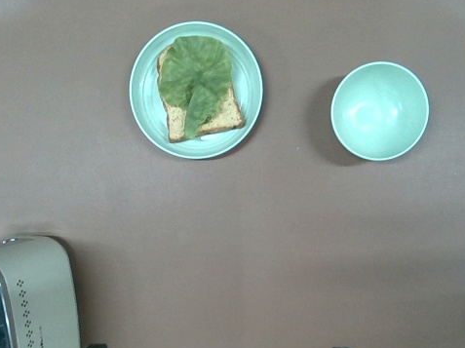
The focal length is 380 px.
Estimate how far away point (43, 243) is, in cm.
56.6
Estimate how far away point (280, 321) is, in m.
0.613
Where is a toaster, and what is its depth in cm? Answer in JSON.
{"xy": [1, 294], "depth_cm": 44.0}
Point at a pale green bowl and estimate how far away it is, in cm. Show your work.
Position in the image: (380, 103)
Edge pixels: (380, 61), (380, 160)
Size in the image = 160 - 61 = 99 px
Real size ≈ 13.5 cm
Depth = focal length × real size / size in the image = 380 × 13.5 / 99 = 51.8 cm
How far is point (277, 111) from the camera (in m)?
0.579
